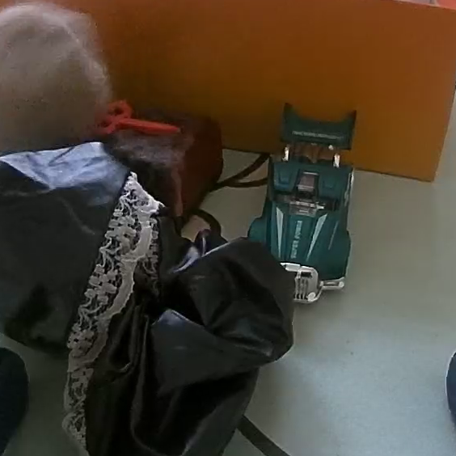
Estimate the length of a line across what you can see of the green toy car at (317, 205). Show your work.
Physical span ≈ 2.3 cm
Endpoints: (265, 199), (348, 210)
Apparent span = sqrt((348 - 265)^2 + (210 - 199)^2) = 84 px
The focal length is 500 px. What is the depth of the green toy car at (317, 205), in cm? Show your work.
Depth = focal length * physical span / apparent span = 500 * 2.3 / 84 = 13.7 cm
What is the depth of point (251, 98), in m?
0.180
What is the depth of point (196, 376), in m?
0.090
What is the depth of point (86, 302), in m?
0.090
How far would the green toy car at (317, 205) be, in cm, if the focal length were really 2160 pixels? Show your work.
Depth = focal length * physical span / apparent span = 2160 * 2.3 / 84 = 59.1 cm
